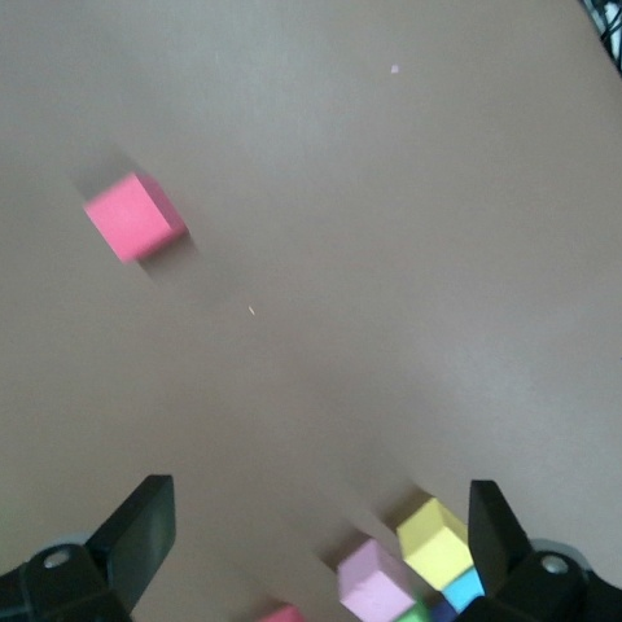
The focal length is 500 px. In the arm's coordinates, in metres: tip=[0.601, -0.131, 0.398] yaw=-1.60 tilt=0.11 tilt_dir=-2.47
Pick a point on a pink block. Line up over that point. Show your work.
Pink block: pixel (135, 217)
Where the gripper would land: (318, 310)
Error right in the picture ≈ -0.167 m
Error up in the picture ≈ 0.104 m
Picture right, in the arm's axes = (cos(yaw), sin(yaw)) = (cos(-1.60), sin(-1.60)) = (-0.029, -1.000)
Picture up, in the arm's axes = (-sin(yaw), cos(yaw)) = (1.000, -0.029)
Move = error right × picture right + error up × picture up = -0.167 × (-0.029, -1.000) + 0.104 × (1.000, -0.029) = (0.109, 0.164) m
Goal = tip + move = (0.601, -0.131) + (0.109, 0.164) = (0.710, 0.033) m
Length of the move = √(0.109² + 0.164²) = 0.197 m
Already lined up (within 0.02 m)? 0.197 ≥ 0.02, so no
